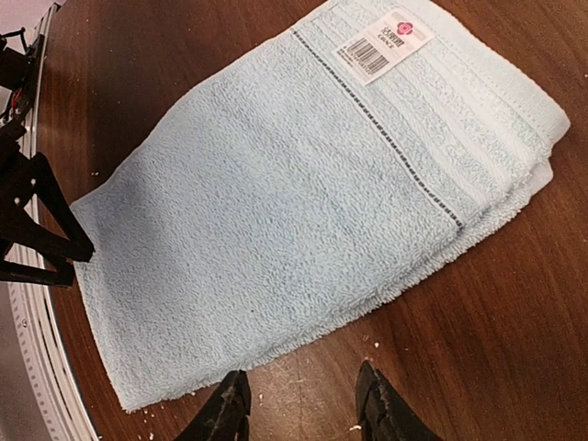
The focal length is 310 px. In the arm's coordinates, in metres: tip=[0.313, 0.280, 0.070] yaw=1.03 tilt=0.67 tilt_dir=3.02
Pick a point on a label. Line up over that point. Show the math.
Label: pixel (397, 36)
Going straight down, the gripper lands at: (339, 347)
Error right in the image ≈ 0.045 m
Error up in the image ≈ 0.161 m
Image right, in the arm's axes = (cos(yaw), sin(yaw)) = (cos(1.03), sin(1.03)) = (0.515, 0.857)
Image up, in the arm's axes = (-sin(yaw), cos(yaw)) = (-0.857, 0.515)
Move = error right * image right + error up * image up = 0.045 * (0.515, 0.857) + 0.161 * (-0.857, 0.515) = (-0.115, 0.121) m
Goal = tip + move = (0.313, 0.280) + (-0.115, 0.121) = (0.198, 0.401) m
Distance to move = sqrt((-0.115)^2 + 0.121^2) = 0.167 m
Lined up before moving (within 0.02 m)? 0.167 >= 0.02, so no
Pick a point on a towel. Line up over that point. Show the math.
Towel: pixel (295, 193)
Going straight down, the gripper lands at: (339, 347)
Error right in the image ≈ -0.017 m
Error up in the image ≈ 0.077 m
Image right, in the arm's axes = (cos(yaw), sin(yaw)) = (cos(1.03), sin(1.03)) = (0.515, 0.857)
Image up, in the arm's axes = (-sin(yaw), cos(yaw)) = (-0.857, 0.515)
Move = error right * image right + error up * image up = -0.017 * (0.515, 0.857) + 0.077 * (-0.857, 0.515) = (-0.075, 0.025) m
Goal = tip + move = (0.313, 0.280) + (-0.075, 0.025) = (0.238, 0.305) m
Distance to move = sqrt((-0.075)^2 + 0.025^2) = 0.079 m
Lined up before moving (within 0.02 m)? 0.079 >= 0.02, so no
